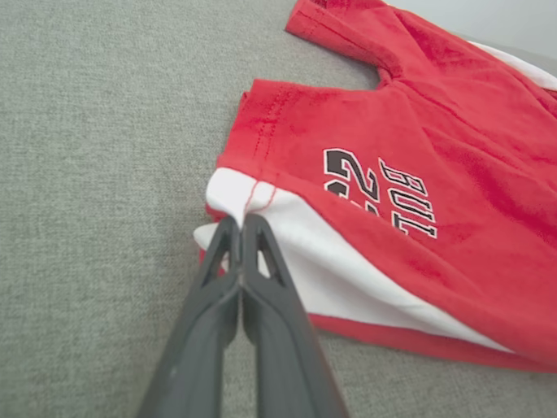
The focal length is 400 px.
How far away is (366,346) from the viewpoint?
0.14 m

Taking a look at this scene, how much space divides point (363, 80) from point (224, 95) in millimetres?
103

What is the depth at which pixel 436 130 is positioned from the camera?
217 millimetres

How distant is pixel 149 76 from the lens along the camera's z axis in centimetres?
17.1

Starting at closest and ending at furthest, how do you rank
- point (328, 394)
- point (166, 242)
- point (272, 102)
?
point (328, 394) < point (166, 242) < point (272, 102)

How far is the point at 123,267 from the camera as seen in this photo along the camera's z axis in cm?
11.7

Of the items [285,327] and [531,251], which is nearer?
[285,327]

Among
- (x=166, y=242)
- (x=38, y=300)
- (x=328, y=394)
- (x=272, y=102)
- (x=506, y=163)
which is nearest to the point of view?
(x=328, y=394)

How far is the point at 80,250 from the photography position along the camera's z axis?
0.376 ft

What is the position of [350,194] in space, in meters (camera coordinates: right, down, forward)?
(0.027, -0.005, 0.156)

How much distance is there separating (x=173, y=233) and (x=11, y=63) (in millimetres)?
100

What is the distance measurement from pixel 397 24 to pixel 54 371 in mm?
293

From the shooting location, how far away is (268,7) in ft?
0.91

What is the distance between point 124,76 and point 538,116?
25.3cm

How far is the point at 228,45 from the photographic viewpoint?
215mm

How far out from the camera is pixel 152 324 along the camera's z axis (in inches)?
4.43

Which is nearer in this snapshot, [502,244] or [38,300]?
[38,300]

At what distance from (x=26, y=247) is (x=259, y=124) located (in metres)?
0.10

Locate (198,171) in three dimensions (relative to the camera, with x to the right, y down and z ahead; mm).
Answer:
(-30, -14, 149)

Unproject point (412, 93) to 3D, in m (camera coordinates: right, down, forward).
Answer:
(0.076, -0.066, 0.234)

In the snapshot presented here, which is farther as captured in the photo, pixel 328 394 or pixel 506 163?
pixel 506 163

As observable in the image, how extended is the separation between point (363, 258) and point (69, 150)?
0.10m

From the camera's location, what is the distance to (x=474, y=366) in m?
0.15
